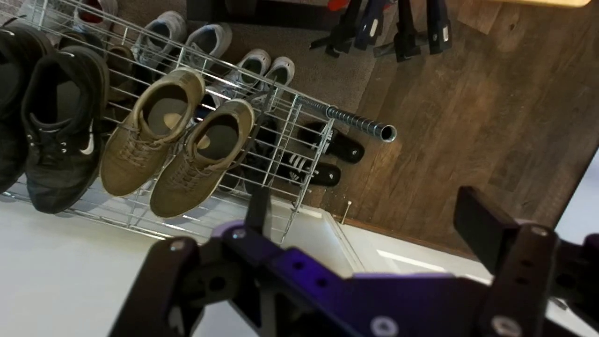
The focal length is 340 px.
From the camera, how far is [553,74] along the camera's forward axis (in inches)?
60.34

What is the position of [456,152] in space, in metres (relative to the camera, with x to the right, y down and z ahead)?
(0.694, -0.078, 1.543)

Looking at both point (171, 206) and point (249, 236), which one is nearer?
point (249, 236)

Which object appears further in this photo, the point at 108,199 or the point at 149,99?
the point at 108,199

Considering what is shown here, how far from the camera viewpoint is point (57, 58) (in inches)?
21.46

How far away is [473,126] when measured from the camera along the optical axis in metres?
1.523

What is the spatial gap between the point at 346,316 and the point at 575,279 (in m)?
0.089

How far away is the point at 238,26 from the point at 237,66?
13.6cm

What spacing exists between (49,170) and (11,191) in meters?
0.185

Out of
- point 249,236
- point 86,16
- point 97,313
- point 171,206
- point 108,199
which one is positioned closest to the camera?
point 249,236

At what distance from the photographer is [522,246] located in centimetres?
10.5

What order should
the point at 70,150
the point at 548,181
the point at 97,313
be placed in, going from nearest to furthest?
the point at 97,313
the point at 70,150
the point at 548,181

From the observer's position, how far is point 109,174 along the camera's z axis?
0.620 meters

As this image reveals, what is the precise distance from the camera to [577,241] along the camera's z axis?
170.5 cm

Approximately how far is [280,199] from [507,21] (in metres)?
1.195

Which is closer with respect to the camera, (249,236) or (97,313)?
(249,236)

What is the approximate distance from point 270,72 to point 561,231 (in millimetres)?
1702

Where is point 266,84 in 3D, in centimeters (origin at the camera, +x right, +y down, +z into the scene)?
(-11.8, -28.2, 113.1)

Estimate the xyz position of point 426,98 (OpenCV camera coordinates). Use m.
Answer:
(0.521, -0.301, 1.441)

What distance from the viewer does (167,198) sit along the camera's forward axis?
650mm

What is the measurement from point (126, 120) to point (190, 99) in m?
0.120

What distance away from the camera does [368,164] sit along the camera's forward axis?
147.8 centimetres

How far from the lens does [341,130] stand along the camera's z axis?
1401 millimetres
